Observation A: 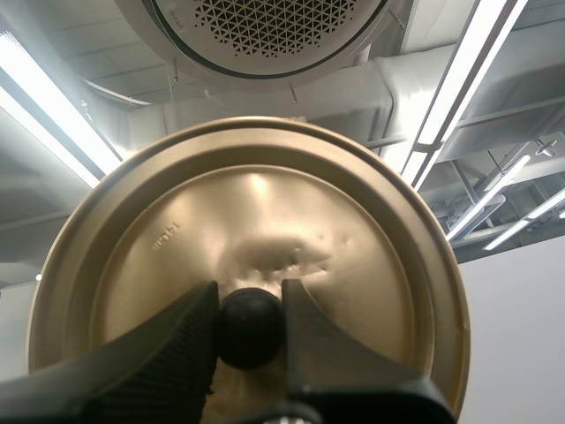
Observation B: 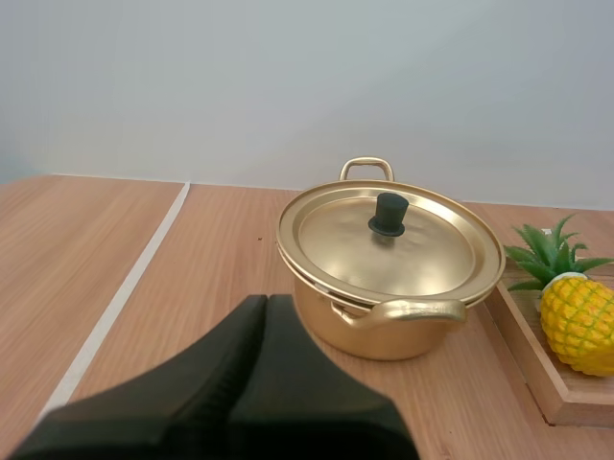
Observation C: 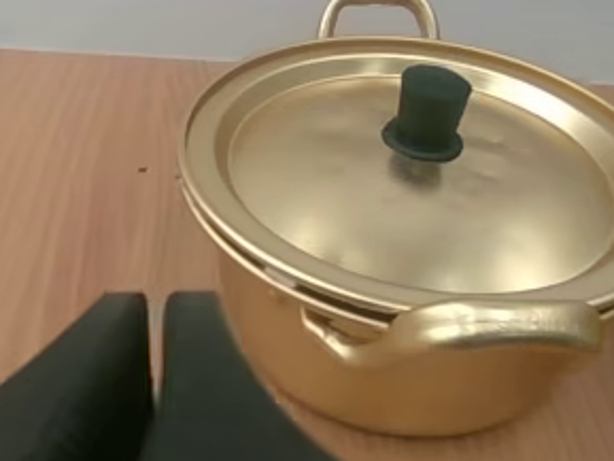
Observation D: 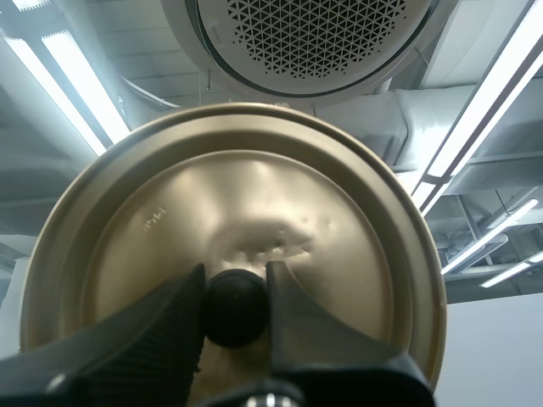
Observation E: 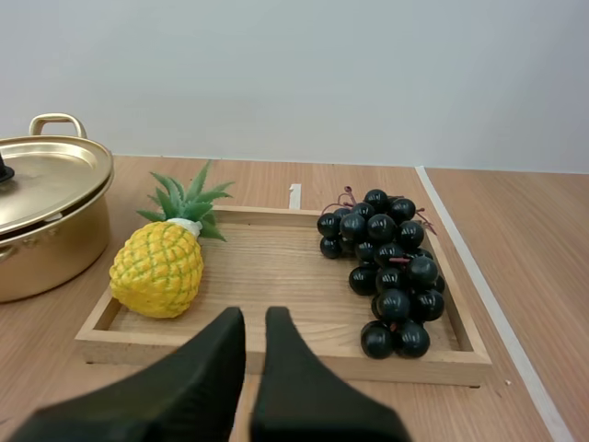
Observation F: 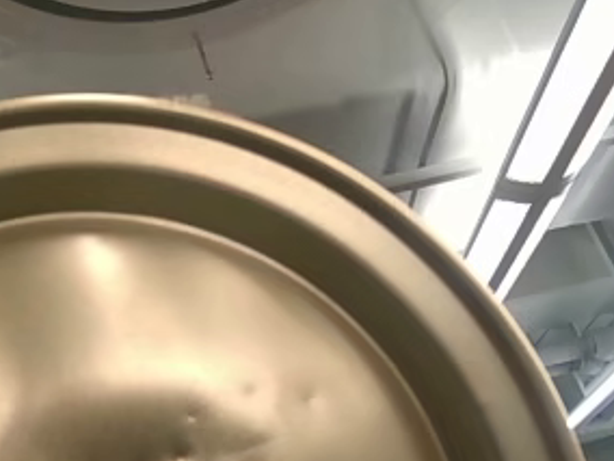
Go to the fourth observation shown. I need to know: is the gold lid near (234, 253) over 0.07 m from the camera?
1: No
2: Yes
2
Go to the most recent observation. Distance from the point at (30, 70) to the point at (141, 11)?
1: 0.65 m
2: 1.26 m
1
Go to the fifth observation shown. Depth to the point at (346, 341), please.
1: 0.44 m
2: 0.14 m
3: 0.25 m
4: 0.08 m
3
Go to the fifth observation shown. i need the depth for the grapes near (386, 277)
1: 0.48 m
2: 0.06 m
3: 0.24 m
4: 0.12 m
3
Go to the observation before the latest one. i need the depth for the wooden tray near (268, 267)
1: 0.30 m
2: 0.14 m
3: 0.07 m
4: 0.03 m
1
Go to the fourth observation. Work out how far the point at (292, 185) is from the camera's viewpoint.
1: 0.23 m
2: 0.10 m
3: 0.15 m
3
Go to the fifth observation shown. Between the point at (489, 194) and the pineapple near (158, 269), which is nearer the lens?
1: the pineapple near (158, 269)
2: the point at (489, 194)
1
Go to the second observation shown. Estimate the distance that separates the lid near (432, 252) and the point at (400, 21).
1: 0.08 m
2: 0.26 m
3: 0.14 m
2
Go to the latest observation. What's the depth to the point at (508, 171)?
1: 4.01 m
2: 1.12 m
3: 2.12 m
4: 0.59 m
3
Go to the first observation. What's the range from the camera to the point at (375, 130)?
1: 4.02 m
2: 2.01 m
2
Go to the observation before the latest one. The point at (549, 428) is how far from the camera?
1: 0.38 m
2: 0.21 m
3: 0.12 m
2
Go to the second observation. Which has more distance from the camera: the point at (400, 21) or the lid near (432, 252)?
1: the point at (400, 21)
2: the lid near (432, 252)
1
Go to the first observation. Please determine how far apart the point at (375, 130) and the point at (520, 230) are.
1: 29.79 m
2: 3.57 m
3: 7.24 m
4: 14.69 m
2
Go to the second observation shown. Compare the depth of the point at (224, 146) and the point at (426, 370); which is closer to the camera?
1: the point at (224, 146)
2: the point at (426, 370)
2
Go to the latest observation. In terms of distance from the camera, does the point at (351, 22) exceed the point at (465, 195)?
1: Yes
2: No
2
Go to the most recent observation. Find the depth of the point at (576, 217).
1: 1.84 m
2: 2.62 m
2
